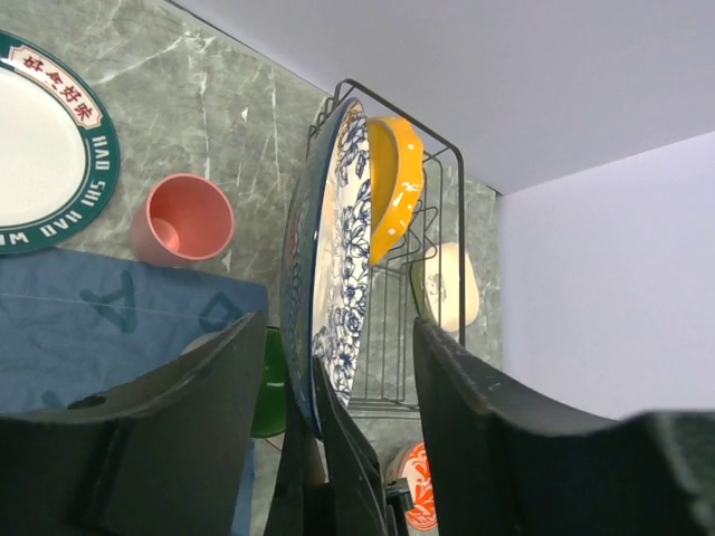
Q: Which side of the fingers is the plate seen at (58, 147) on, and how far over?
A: Looks like 0.280 m to the left.
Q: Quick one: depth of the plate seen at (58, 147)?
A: Its depth is about 0.410 m.
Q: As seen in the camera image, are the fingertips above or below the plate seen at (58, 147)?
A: In the camera image, the fingertips are below the plate seen at (58, 147).
